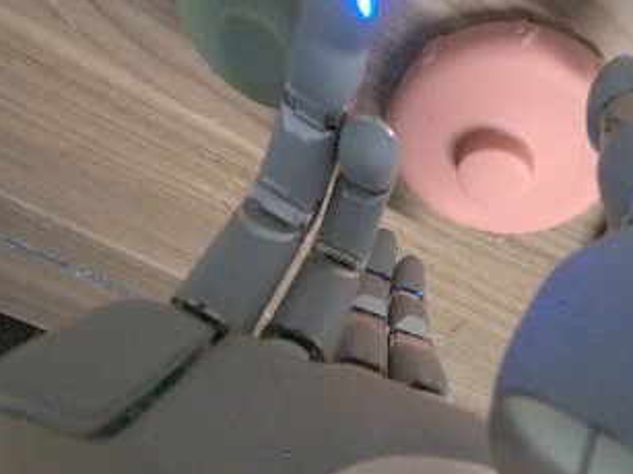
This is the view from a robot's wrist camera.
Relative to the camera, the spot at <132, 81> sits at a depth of 225mm.
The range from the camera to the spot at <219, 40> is 158mm.
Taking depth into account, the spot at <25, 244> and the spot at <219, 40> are 343mm apart.
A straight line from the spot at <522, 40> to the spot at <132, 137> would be 201mm long.
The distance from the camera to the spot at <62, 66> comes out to 235mm.
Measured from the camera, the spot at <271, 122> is 211mm away.
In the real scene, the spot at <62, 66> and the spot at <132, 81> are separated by 35mm, point to point.
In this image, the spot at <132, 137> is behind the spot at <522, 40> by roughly 133mm.
